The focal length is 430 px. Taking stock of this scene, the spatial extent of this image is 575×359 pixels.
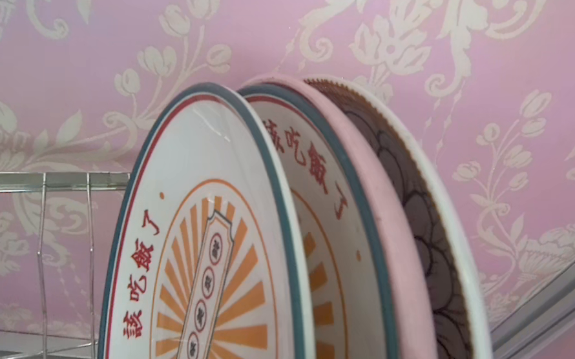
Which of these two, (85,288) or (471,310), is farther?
(85,288)

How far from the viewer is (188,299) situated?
202 millimetres

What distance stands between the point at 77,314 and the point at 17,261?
9.7 centimetres

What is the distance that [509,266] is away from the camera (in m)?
0.483

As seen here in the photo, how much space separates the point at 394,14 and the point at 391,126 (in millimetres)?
174

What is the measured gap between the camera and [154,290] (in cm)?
23.1

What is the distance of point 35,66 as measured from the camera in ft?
1.001

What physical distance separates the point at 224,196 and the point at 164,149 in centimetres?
5.9

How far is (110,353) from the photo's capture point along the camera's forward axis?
248 mm

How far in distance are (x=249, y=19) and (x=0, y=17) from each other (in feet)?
0.522

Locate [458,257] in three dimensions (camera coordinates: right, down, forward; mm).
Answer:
(46, 20, 115)

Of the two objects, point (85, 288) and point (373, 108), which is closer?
point (373, 108)

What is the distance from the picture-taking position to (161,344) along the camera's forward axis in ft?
0.721

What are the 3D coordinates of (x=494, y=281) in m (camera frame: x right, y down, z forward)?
(0.240, 0.110, 0.500)

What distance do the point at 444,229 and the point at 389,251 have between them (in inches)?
0.63

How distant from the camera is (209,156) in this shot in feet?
0.615

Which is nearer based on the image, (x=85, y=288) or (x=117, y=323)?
(x=117, y=323)

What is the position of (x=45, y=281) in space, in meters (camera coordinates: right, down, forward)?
(-0.251, 0.099, 0.459)

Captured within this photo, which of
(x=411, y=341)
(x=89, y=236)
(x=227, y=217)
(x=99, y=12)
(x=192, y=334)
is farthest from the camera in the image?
(x=89, y=236)

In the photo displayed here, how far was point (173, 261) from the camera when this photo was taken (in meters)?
0.217

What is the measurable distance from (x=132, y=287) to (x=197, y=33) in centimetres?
15.7

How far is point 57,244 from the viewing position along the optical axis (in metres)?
0.425

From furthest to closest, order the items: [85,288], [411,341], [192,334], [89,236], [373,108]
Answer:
[85,288] → [89,236] → [192,334] → [373,108] → [411,341]
